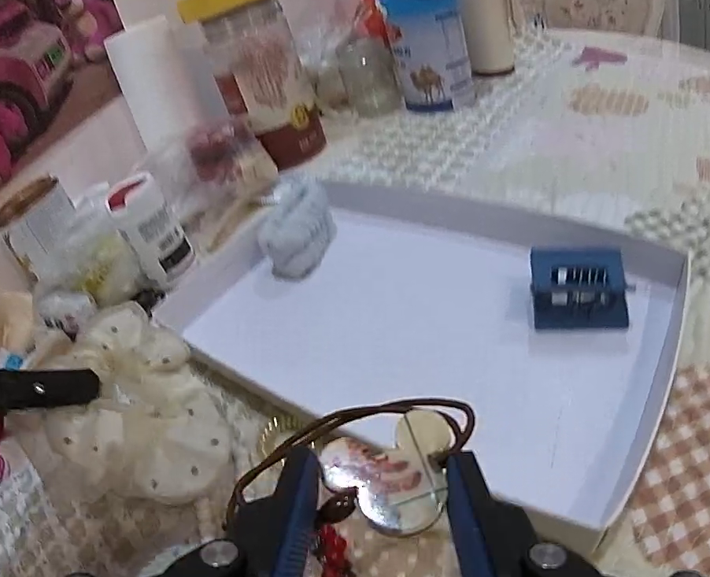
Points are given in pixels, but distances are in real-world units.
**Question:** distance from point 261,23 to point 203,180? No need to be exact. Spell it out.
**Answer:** Eight inches

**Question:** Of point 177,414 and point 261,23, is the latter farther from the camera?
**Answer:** Yes

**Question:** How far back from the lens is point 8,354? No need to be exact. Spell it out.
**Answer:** Fourteen inches

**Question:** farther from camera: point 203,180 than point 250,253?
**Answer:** Yes

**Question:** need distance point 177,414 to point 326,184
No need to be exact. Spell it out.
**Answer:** Eleven inches

